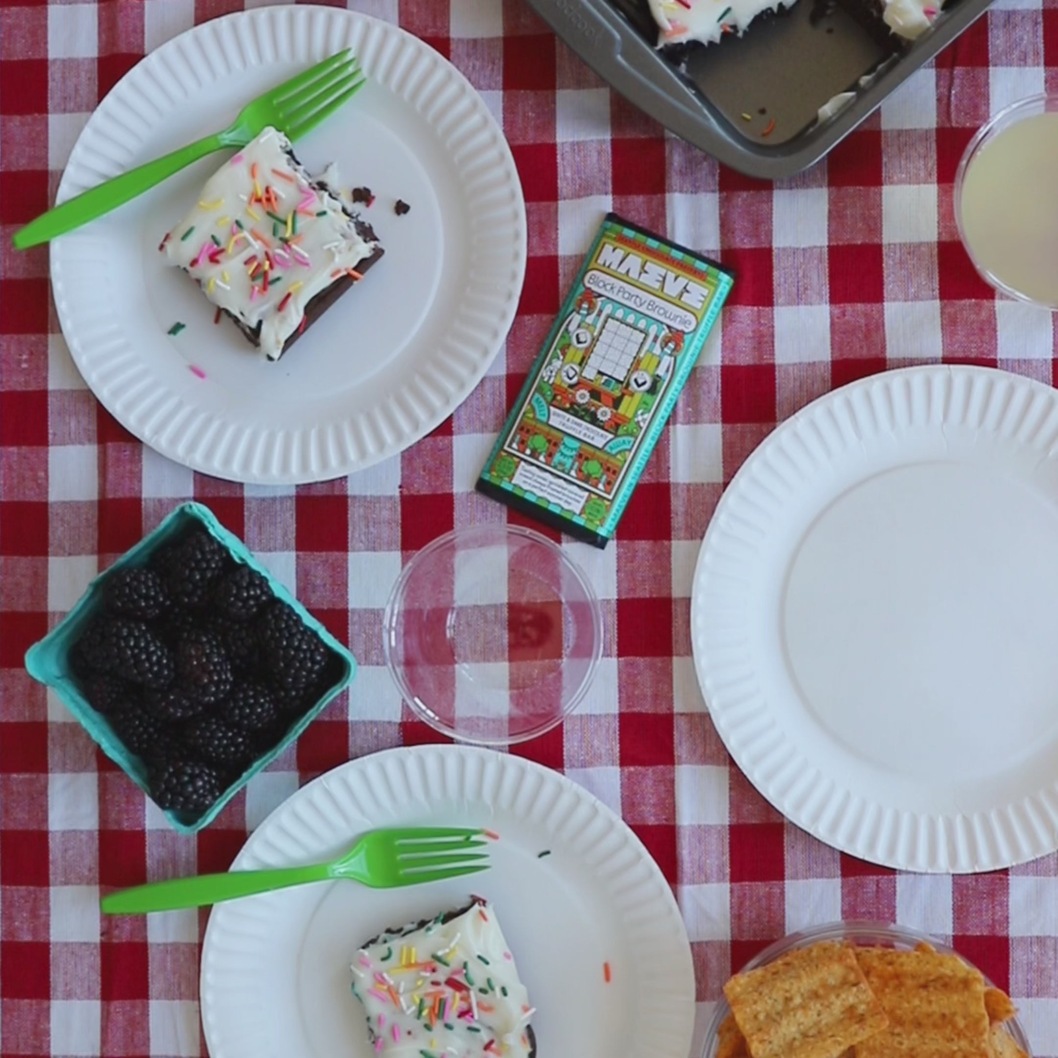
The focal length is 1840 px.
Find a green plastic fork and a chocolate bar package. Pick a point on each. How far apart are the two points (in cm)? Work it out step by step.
Green plastic fork: pixel (356, 864), depth ≈ 78.5 cm
Chocolate bar package: pixel (604, 382), depth ≈ 78.8 cm
Difference in the image plane ≈ 23.1 cm
Depth difference = 78.8 − 78.5 = 0.3 cm
Straight-line distance = √(difference in the image plane² + depth difference²) = √(23.1² + 0.3²) = 23.1 cm
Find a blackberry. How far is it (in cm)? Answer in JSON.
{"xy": [127, 652], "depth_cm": 73.9}
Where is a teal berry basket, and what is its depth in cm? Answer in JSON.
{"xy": [86, 609], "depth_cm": 76.3}
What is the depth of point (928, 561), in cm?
78.2
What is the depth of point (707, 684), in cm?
78.1
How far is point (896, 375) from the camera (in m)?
0.778
